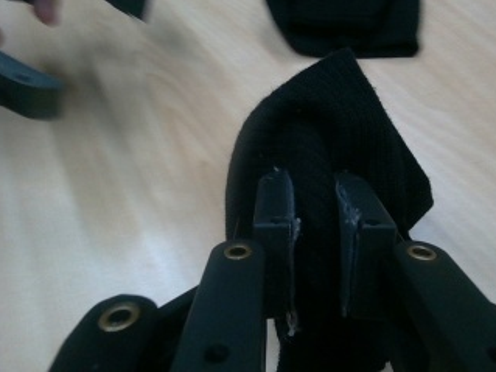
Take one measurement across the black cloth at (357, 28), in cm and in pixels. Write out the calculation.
Physical span: about 9.1 cm
Edges: (279, 28), (417, 28)
Span in pixels = 417 - 279 = 138 px
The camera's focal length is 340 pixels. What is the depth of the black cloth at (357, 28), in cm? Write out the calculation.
Distance from the camera = focal length * physical span / span in pixels = 340 * 9.1 / 138 = 22.4 cm
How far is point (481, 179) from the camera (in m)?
0.172
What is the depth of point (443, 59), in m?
0.215
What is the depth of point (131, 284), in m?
0.161
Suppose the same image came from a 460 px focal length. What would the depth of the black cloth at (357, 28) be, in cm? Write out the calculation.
Distance from the camera = focal length * physical span / span in pixels = 460 * 9.1 / 138 = 30.3 cm
